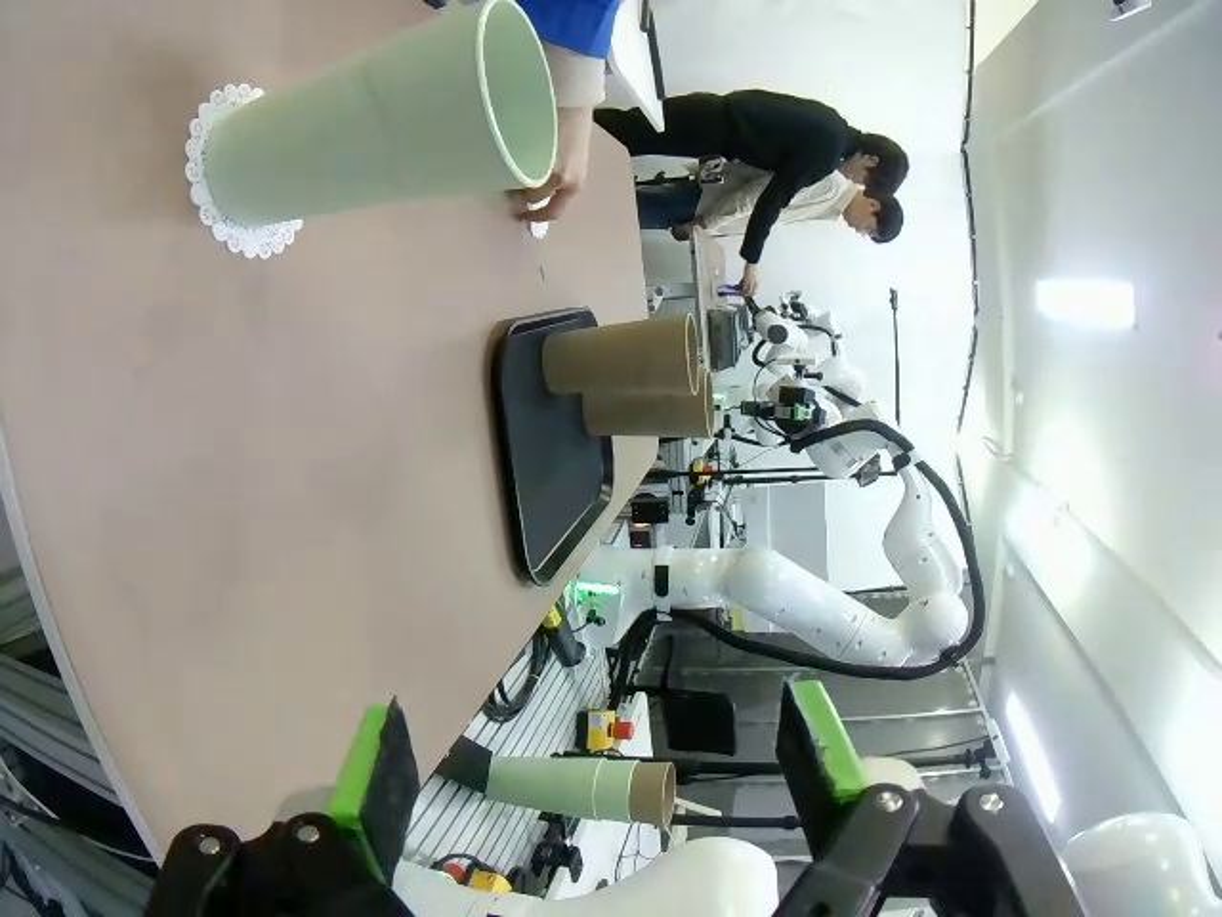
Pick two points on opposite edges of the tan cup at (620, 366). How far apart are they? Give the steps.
Actual size ≈ 7.3 cm
Edges: (620, 323), (620, 394)
Size in pixels = 394 − 323 = 71 px
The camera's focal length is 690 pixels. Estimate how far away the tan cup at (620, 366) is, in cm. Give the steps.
Distance from the camera = focal length × actual size / size in pixels = 690 × 7.3 / 71 = 70.9 cm
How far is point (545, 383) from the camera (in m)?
0.732
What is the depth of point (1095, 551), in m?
2.613
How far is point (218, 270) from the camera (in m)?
0.297
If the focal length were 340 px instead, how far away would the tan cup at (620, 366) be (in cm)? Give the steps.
Distance from the camera = focal length × actual size / size in pixels = 340 × 7.3 / 71 = 35.0 cm
